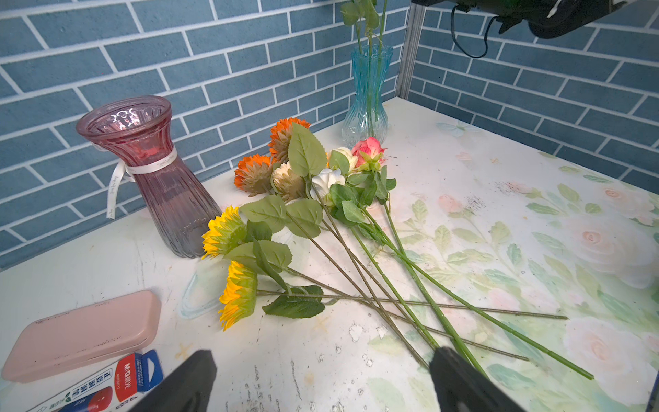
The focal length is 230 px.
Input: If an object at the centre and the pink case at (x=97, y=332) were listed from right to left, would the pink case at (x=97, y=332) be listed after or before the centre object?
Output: after
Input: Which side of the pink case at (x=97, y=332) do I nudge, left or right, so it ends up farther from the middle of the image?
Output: right
